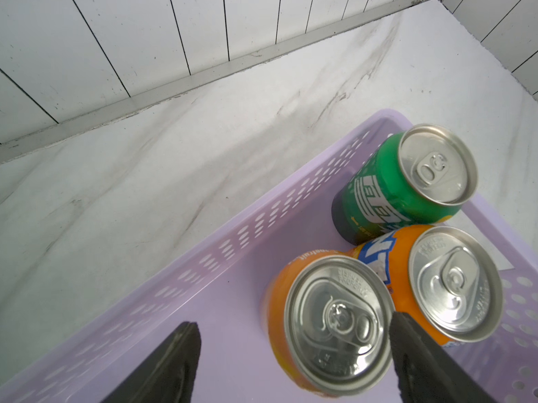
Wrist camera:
- The lilac basket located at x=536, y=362: offset from the fingertips, in the hand frame? I need it in centimetres. Use signs: + is left and up and forward.
= [-22.2, -12.3, 5.6]
- Would moving the gripper 6 cm in its pointing direction leave it still before the orange aluminium drink can located at x=438, y=272? (Y/N)
= N
- I need to line up with the orange aluminium drink can located at x=438, y=272. How far sideways? I need it in centimetres. Positive means left.
= -8.0
- Vertically, in the tool's frame, how far is it from the tool tip's line to the orange aluminium drink can located at x=438, y=272? I need it in centimetres. Count up as positive.
= 0.3
